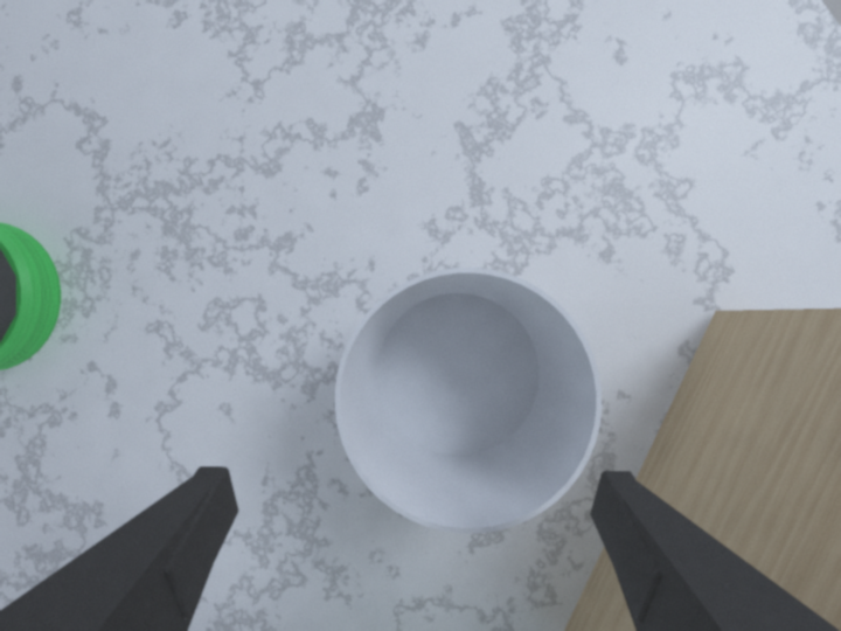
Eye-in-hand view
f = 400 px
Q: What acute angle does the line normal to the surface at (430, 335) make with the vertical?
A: Approx. 0°.
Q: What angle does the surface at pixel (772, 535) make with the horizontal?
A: Approx. 90°.
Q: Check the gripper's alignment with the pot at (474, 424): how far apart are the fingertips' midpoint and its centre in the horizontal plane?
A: Approx. 1.0 in.
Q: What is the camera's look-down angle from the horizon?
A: Approx. 88°.
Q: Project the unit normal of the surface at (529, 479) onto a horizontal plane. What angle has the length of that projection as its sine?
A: Approx. 87°.
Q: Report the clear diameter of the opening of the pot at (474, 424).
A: Approx. 3.8 in.
